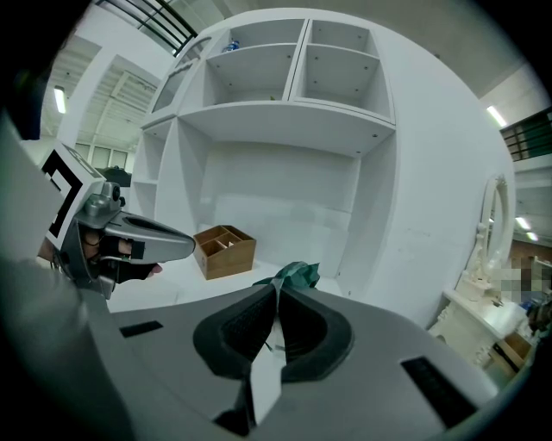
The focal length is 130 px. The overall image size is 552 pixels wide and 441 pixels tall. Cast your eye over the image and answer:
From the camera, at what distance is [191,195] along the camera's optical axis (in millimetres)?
520

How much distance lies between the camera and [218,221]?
64.6 centimetres

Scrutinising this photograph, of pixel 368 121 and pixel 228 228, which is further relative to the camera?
pixel 228 228

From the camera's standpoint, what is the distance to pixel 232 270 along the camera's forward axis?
0.386m

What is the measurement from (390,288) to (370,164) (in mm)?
392

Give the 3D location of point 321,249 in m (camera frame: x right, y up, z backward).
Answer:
(0.172, -0.117, -0.488)

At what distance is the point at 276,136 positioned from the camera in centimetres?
45.0

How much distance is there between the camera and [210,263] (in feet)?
1.075

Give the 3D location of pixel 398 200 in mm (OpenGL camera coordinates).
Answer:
(282, 45, -239)

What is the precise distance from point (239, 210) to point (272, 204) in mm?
170

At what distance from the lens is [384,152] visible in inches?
11.10

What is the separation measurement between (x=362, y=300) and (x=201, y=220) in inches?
31.05

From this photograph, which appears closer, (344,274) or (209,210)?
(344,274)

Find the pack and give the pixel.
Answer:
(293, 275)

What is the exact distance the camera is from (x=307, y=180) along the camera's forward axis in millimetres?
529

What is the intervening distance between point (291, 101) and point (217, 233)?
20.57 inches

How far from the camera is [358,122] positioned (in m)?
0.258

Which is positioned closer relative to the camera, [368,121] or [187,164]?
[368,121]
